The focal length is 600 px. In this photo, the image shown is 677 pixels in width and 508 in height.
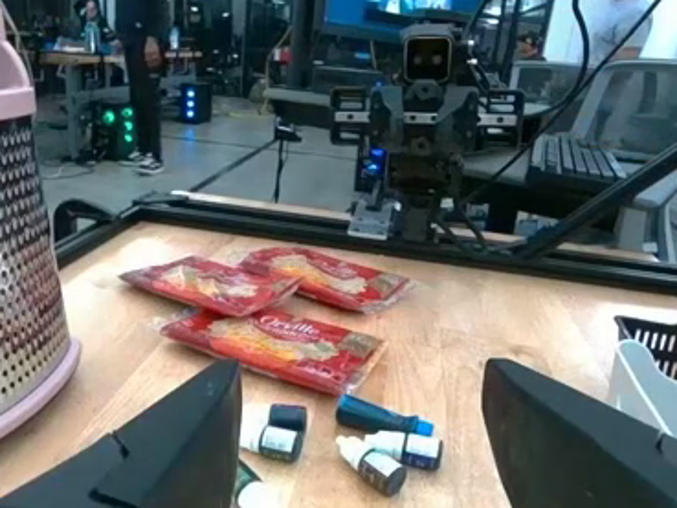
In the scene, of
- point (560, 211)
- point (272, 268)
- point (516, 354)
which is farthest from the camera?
point (560, 211)

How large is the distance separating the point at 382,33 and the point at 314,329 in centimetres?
90.3

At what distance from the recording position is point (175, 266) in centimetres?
60.5

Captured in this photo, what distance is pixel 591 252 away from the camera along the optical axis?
2.675ft

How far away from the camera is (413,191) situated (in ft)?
2.483

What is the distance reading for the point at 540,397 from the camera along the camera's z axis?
0.291 ft

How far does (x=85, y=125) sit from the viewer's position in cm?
460.9

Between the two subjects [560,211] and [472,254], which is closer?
[472,254]

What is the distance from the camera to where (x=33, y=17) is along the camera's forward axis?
4.143m

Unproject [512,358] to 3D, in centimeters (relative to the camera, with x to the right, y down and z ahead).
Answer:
(15.4, 9.3, 53.4)

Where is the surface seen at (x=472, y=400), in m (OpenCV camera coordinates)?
(0.102, 0.113, 0.459)

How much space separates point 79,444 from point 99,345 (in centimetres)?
12.9

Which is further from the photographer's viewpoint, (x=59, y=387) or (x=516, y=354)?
(x=516, y=354)

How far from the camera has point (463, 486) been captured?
0.363 m

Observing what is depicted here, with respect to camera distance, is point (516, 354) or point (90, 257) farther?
point (90, 257)

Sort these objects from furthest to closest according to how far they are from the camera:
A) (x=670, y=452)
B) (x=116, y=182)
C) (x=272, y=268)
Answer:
1. (x=116, y=182)
2. (x=272, y=268)
3. (x=670, y=452)

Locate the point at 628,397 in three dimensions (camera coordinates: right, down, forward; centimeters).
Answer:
(17.1, 8.5, 35.7)

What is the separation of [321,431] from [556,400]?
0.328m

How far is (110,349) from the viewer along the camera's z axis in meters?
0.467

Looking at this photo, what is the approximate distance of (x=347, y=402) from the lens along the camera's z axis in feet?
1.327

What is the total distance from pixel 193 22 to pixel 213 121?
894 mm

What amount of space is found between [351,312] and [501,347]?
14.4 centimetres

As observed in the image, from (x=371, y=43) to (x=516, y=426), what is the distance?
122.3 cm
